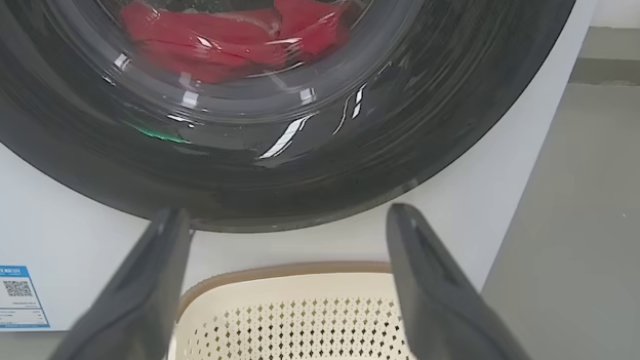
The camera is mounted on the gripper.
1. Which one's nearer, the surface at (629, 316) or the surface at (614, 108)? Answer in a sentence.
The surface at (629, 316) sits closer.
2. In terms of distance to the camera, which is greater: the surface at (276, 88) or the surface at (205, 334)? Answer in a sentence.
The surface at (205, 334) is further.
3. Is it the surface at (602, 155) or the surface at (561, 271) that's farther from the camera? Answer in a sentence.
The surface at (602, 155) is the more distant one.
4. What distance is there between the surface at (614, 108) and the surface at (276, 88)? In mm, please. Answer in a sentence.
It's about 1145 millimeters.
5. Could you estimate how far the surface at (247, 330) is from the camera? In mm, please. Tell me briefly.
586 millimeters from the camera.
6. The surface at (561, 271) is how far from the surface at (247, 330)? In mm, please. Tell me briefly.
Around 521 millimeters, point to point.
7. If you measured straight from the surface at (629, 316) to the surface at (602, 155) with a ruler, what would you get? In mm, please. Answer in a sentence.
I'd say 471 millimeters.
